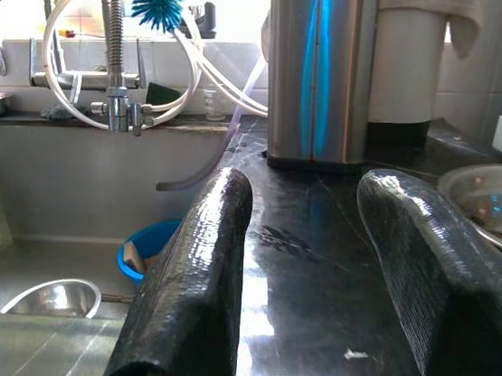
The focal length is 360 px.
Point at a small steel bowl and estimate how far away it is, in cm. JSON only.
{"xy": [54, 296], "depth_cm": 53.3}
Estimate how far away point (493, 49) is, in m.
0.577
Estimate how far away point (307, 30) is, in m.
0.346
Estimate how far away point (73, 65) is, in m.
0.621
